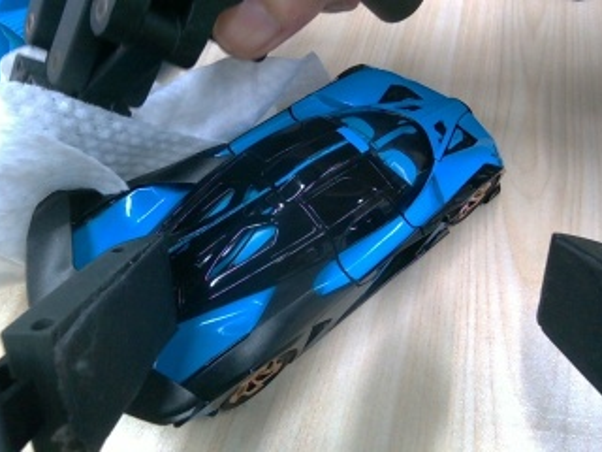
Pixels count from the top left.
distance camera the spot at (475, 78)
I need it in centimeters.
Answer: about 18.8 centimeters
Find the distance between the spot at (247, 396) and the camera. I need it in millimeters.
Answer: about 105 millimeters
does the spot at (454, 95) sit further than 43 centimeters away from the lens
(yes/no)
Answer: no
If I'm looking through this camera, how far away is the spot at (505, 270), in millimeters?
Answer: about 134 millimeters
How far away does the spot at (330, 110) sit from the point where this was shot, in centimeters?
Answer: about 13.8 centimeters
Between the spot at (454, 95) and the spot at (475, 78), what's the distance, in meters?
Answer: about 0.018 meters
